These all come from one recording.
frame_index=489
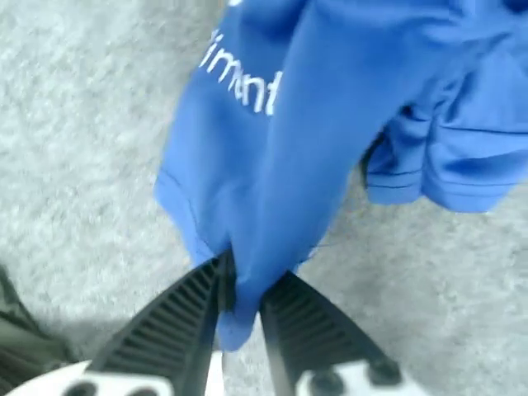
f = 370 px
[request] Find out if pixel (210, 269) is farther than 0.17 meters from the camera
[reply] no
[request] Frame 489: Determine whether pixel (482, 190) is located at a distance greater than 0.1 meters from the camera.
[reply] yes
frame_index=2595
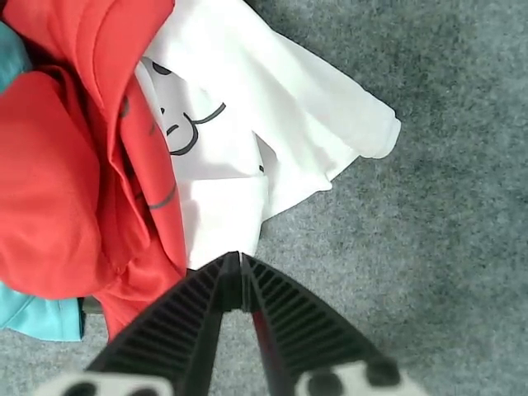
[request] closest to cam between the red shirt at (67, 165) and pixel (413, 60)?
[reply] The red shirt at (67, 165) is in front.
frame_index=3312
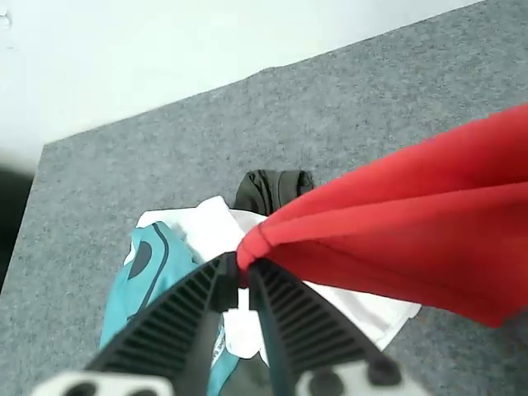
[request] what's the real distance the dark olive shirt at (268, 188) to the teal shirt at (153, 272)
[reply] Around 0.141 meters, point to point.
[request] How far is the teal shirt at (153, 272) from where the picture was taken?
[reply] I'd say 0.316 meters.
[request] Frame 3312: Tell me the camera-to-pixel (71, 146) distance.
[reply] It's about 0.577 meters away.
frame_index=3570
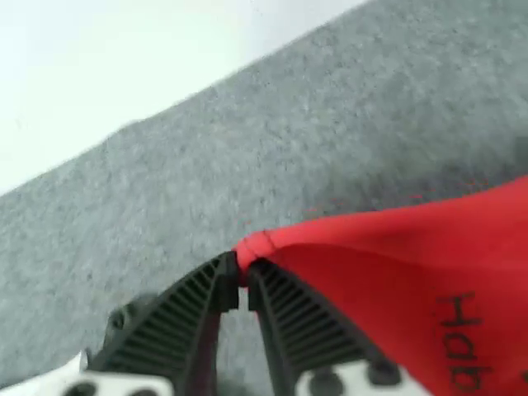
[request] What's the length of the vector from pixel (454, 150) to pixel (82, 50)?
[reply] Close to 0.282 meters.
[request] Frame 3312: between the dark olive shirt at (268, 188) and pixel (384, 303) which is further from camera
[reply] That's the dark olive shirt at (268, 188).
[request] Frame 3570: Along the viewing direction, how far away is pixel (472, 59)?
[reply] Maybe 0.270 meters.
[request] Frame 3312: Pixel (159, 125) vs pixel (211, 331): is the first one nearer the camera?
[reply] no
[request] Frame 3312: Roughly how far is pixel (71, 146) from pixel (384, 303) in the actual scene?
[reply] I'd say 0.507 meters.
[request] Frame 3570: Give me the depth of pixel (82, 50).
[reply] About 0.288 meters from the camera.
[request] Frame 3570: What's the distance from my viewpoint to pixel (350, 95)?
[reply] About 0.292 meters.
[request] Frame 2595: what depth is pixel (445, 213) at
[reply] I'd estimate 0.237 meters.
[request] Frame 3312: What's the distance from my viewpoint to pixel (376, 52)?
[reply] I'd say 0.445 meters.
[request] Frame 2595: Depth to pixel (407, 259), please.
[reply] 0.244 meters or so.
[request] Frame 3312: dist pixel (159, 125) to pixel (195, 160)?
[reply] 0.098 meters
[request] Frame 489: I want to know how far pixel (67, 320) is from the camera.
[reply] Its depth is about 0.244 meters.
